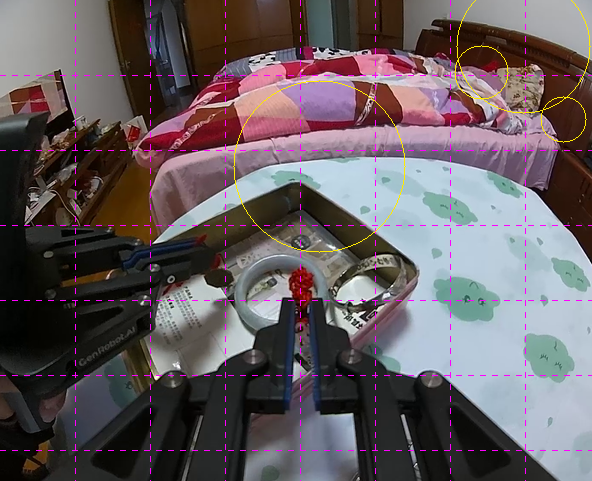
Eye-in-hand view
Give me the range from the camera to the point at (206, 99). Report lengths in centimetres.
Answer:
105.6 cm
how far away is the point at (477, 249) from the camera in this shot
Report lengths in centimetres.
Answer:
22.2 cm
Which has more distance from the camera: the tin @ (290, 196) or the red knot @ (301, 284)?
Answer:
the tin
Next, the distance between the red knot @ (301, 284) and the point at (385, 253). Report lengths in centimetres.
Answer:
9.8 cm
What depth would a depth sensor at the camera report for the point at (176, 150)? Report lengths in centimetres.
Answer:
76.7 cm
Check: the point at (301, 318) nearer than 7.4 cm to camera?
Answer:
no
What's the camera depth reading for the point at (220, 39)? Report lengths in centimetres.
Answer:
229.8 cm
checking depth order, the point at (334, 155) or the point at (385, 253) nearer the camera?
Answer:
the point at (385, 253)
